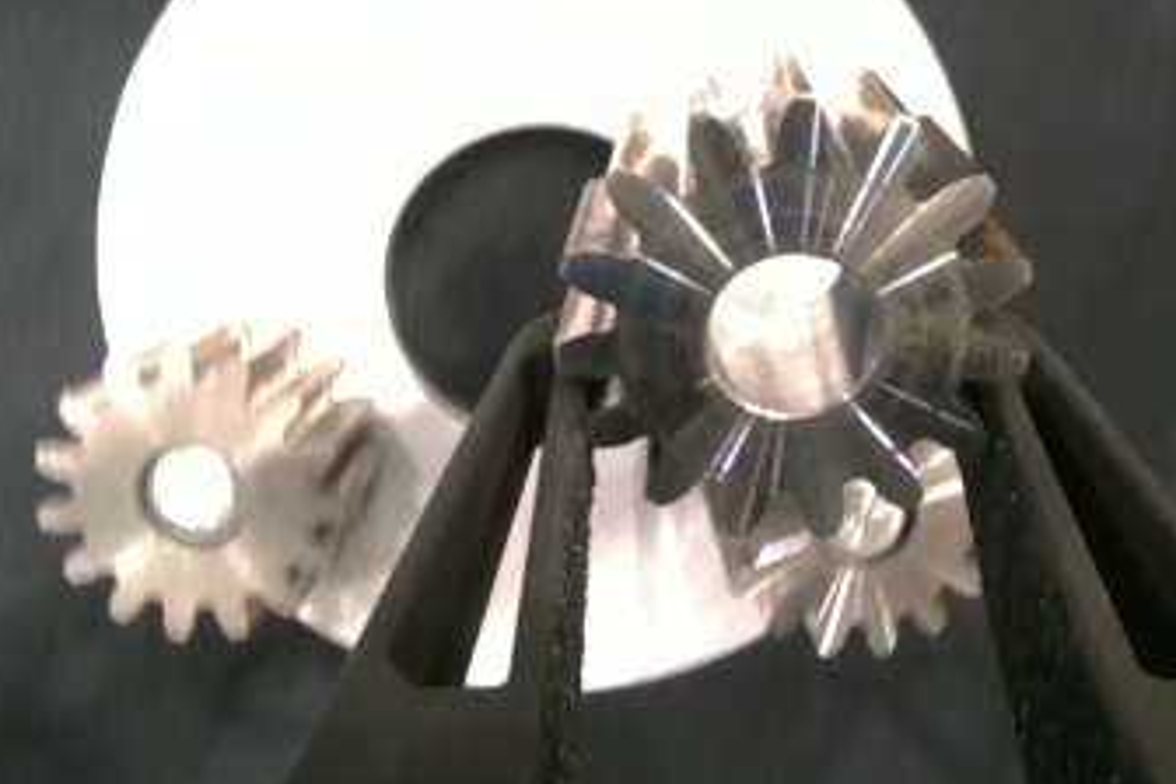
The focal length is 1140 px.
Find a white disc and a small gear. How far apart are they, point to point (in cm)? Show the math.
White disc: at (393, 26), depth ≈ 16.8 cm
Small gear: at (215, 460), depth ≈ 15.4 cm
Difference across the image ≈ 6.7 cm
Depth difference = 16.8 − 15.4 = 1.4 cm
Distance = √(difference across the image² + depth difference²) = √(6.7² + 1.4²) = 6.8 cm
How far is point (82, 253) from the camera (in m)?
0.181
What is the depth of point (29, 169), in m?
0.178
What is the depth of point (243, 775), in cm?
20.3
